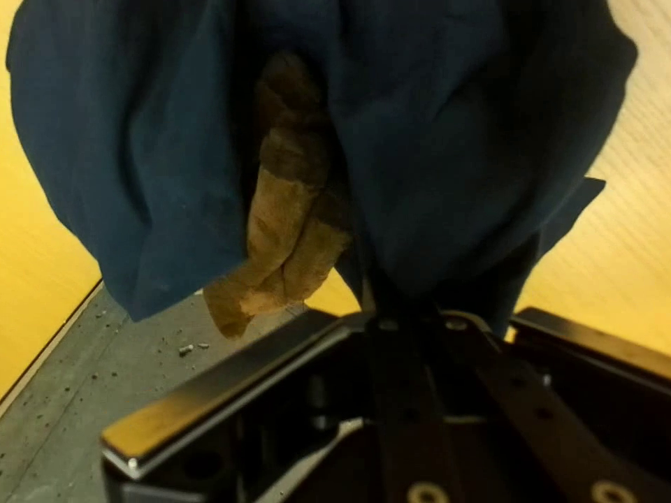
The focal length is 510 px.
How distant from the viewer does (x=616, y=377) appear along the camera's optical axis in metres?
0.108

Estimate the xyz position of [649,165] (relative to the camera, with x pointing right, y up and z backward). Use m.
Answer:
(0.195, 0.053, -0.330)

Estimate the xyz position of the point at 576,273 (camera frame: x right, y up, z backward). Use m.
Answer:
(0.174, -0.016, -0.381)

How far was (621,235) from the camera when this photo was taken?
359 mm

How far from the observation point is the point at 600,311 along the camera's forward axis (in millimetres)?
395

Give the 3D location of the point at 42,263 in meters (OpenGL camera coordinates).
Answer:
(-0.257, -0.010, -0.439)

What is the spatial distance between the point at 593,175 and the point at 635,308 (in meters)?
0.119

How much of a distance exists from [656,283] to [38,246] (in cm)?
48.5

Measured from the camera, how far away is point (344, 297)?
0.416 meters

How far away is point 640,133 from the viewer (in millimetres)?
319

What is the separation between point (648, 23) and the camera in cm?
28.7

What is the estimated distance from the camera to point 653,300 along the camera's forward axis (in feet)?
1.259

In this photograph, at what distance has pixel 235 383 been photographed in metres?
0.100

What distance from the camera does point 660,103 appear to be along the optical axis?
309 mm
